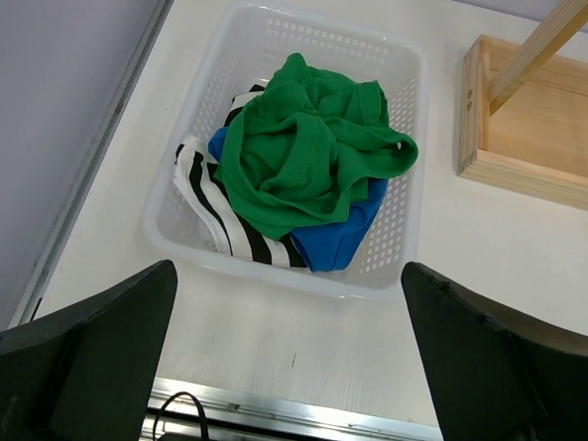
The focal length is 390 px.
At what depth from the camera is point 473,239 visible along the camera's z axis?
1.677 ft

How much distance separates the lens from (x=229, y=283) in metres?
0.449

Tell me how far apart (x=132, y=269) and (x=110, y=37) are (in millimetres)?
329

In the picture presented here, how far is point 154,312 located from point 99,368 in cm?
3.3

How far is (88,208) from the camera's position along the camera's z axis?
461mm

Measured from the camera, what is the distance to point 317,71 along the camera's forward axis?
44.6 centimetres

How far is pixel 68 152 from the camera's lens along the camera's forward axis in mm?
489

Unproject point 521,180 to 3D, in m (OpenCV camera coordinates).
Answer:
(0.311, -0.055, 0.522)

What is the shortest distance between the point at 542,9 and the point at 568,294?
0.526 metres

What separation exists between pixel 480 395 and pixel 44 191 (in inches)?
20.14

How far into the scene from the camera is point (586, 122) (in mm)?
612

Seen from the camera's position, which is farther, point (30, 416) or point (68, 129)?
point (68, 129)

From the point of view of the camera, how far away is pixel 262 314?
44.0 centimetres

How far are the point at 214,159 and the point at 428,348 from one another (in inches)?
13.88

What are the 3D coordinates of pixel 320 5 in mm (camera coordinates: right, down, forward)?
(45, -362, 643)

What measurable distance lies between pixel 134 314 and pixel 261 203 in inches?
11.09

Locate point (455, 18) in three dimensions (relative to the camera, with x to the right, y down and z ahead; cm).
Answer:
(28.7, -36.0, 67.5)

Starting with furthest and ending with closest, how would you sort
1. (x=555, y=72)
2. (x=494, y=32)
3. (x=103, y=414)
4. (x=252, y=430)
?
(x=494, y=32)
(x=555, y=72)
(x=252, y=430)
(x=103, y=414)

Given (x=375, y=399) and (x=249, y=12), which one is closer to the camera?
(x=375, y=399)

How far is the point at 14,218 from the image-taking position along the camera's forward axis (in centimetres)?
42.0

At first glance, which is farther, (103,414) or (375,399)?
(375,399)

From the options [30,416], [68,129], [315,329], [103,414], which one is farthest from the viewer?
[68,129]

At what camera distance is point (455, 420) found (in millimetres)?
101
